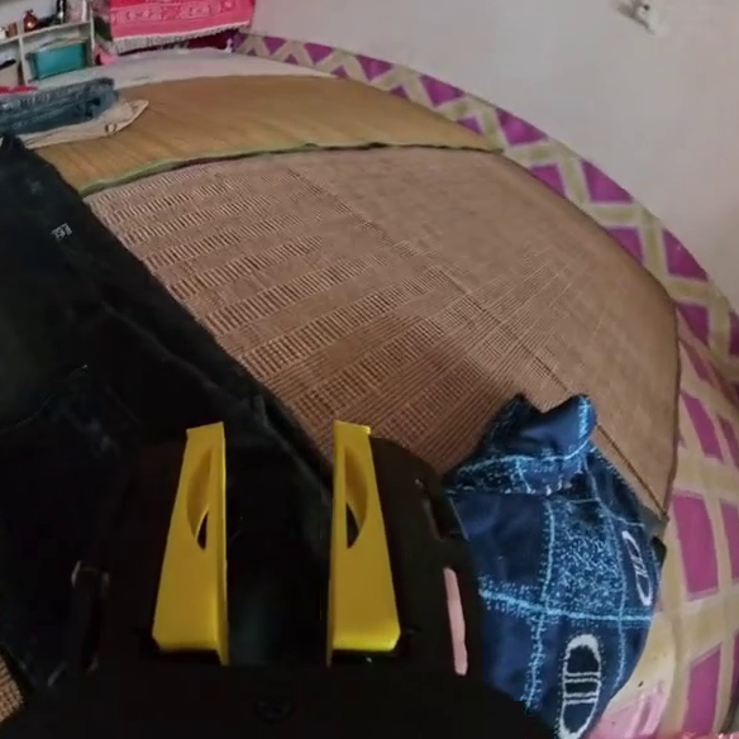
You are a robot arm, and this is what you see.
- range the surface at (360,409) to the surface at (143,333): 23.7 cm
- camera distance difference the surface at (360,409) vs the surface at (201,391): 8.7 cm
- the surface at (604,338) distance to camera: 70.8 cm
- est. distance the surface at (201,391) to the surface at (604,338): 78.3 cm
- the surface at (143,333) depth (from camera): 31.2 cm
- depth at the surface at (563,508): 30.5 cm
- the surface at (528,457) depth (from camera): 31.7 cm
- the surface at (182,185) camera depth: 55.9 cm
